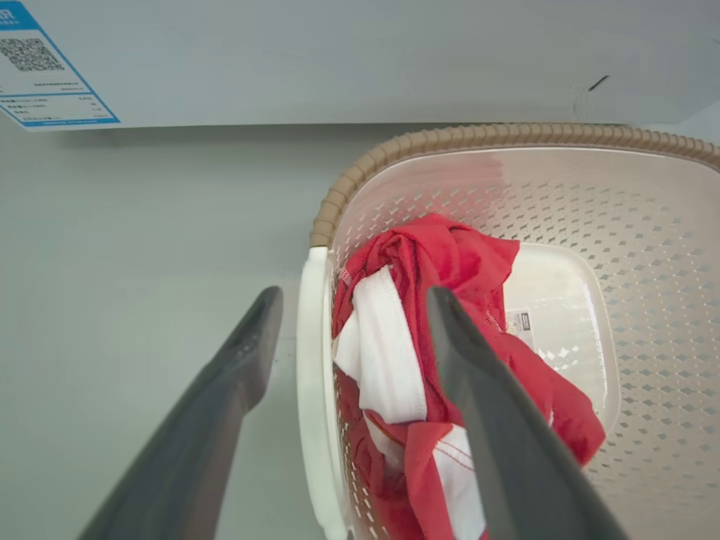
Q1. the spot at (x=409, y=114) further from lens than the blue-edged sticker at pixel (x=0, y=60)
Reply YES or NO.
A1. YES.

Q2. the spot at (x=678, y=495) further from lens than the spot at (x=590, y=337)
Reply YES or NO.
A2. NO.

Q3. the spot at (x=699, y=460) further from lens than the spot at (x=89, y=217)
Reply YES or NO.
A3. NO.

